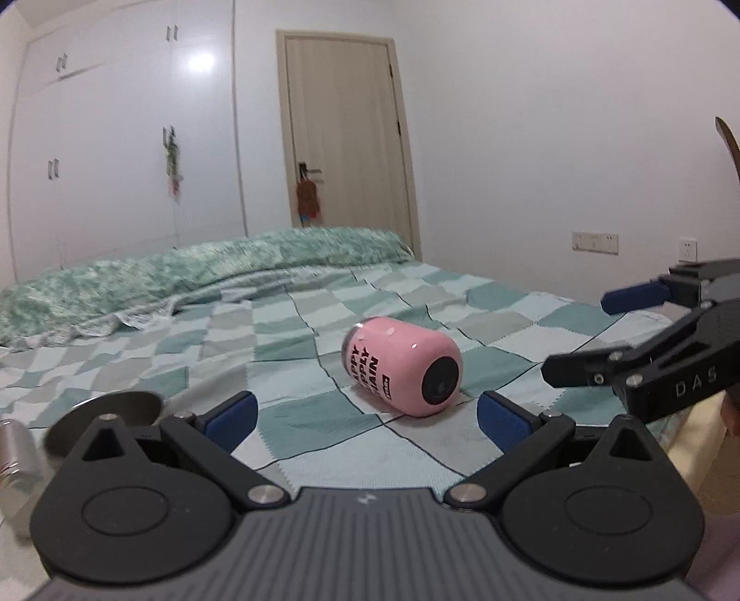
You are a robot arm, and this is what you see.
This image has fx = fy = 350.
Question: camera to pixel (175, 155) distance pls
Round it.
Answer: Pixel (175, 155) sits about 1.7 m away.

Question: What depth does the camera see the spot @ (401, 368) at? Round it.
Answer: That's 0.3 m.

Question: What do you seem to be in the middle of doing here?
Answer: Probably reaching for the pink object

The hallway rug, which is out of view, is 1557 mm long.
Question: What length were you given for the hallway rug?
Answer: 1557 mm

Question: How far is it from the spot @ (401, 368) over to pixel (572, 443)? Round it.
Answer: Roughly 0.2 m.

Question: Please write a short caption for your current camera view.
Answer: A robot gripper facing a pink object on a checkered bed.

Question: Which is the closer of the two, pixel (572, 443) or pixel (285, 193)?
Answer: Pixel (572, 443), by the look of it.

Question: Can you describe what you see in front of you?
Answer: A pink rounded object with dark lettering lies on a bed with a checkered sheet, with black gripper parts in front and white cabinets and a closed door behind.

